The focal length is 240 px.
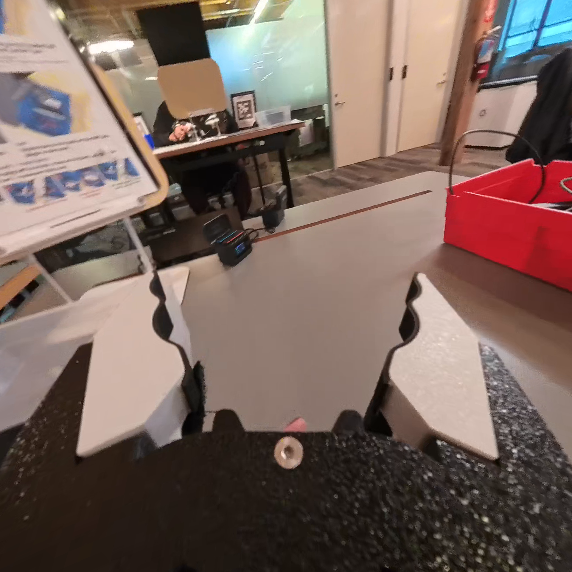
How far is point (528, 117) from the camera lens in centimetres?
155.0

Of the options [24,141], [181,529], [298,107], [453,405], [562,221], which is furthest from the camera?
[298,107]

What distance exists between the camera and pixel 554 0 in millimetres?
3363

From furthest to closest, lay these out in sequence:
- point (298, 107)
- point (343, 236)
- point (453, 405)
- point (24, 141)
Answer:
point (298, 107) > point (343, 236) > point (24, 141) > point (453, 405)

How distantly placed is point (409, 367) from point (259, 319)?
310mm

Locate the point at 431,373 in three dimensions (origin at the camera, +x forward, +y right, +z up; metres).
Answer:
(0.071, 0.043, -0.026)

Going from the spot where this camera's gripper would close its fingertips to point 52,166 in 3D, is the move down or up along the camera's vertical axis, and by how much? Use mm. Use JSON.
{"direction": "up", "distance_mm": 157}

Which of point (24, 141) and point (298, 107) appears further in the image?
point (298, 107)

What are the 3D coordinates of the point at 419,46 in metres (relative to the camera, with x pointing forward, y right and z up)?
(3.544, 1.964, 3.539)

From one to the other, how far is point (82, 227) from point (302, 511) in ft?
1.527

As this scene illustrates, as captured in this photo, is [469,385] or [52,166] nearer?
[469,385]

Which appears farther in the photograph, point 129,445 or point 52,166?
point 52,166

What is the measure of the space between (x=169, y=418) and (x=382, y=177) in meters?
3.839

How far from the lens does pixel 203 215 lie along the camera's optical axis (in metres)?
0.648

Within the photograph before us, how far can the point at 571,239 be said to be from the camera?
11.33 inches

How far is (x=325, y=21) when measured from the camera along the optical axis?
3.087m

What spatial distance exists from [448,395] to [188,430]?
25.9cm

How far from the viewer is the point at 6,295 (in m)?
0.504

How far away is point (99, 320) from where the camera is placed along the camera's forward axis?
1.051ft

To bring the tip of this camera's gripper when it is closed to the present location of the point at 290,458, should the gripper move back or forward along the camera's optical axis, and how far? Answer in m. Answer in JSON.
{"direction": "back", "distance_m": 0.099}

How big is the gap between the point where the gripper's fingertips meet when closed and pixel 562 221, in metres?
0.363

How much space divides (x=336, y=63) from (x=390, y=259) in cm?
425.5

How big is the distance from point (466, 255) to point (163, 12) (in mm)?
1597

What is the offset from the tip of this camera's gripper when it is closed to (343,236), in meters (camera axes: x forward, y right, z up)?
(0.398, 0.131, 0.098)

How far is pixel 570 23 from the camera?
10.824 ft

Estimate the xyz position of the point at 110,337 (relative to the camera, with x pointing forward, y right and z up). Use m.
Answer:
(0.081, -0.059, -0.017)

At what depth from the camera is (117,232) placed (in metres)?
3.056
